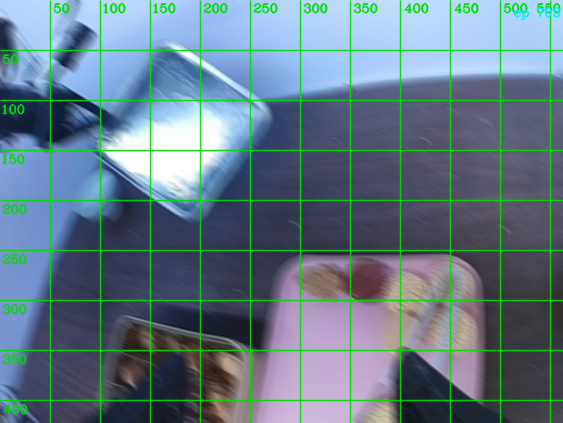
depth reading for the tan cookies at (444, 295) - 0.264 meters
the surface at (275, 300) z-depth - 0.340 meters
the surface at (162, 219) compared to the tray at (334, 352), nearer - The tray at (334, 352)
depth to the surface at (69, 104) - 0.260 meters
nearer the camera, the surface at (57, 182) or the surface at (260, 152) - The surface at (260, 152)
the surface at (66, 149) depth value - 0.648 meters
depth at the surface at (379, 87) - 0.497 meters
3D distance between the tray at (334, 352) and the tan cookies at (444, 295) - 0.127 meters
